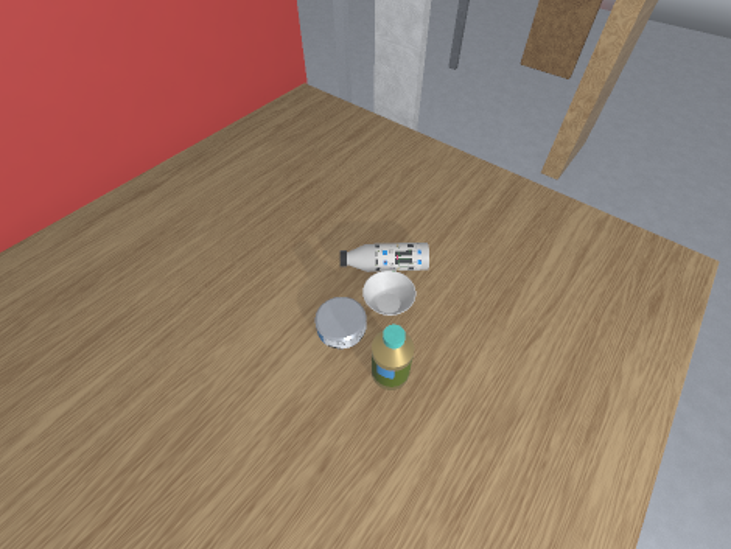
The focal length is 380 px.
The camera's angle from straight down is 36°.
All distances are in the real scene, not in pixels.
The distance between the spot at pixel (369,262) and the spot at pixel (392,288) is 6.4cm.
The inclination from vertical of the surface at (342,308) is 90°.
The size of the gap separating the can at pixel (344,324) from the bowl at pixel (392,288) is 0.9cm.
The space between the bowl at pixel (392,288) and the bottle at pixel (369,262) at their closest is 1.7cm.
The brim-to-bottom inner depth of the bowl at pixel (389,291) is 3.6cm.
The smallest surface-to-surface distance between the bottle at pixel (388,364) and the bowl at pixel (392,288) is 5.1cm.
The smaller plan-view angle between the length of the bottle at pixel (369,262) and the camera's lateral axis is 2°.
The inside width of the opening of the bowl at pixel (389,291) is 8.9cm.
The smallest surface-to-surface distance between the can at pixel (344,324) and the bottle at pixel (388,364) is 4.1cm.
